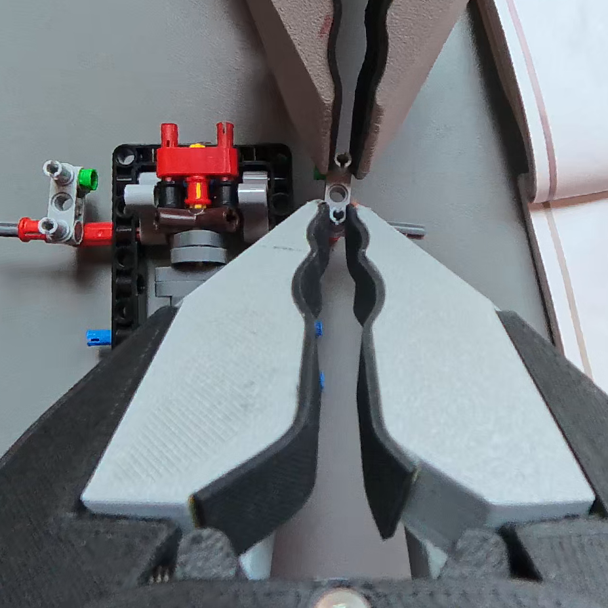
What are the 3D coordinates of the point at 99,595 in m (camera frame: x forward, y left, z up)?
(0.060, 0.021, -0.030)

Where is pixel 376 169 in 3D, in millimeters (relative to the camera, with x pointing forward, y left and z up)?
(175, -25, 47)

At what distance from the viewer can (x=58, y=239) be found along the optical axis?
16.0 centimetres

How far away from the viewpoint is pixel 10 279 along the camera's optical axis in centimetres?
18.0

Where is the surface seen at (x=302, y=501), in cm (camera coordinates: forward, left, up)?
(7.8, 0.0, -2.8)

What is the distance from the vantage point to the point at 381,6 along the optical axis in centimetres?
11.8

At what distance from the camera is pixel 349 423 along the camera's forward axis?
0.17 metres

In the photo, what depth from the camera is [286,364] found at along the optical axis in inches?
3.37

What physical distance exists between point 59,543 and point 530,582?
5.3 cm

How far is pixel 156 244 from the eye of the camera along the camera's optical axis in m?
0.17

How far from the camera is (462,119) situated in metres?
0.17

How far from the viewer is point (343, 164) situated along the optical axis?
0.491 feet

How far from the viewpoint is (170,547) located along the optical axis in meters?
0.06
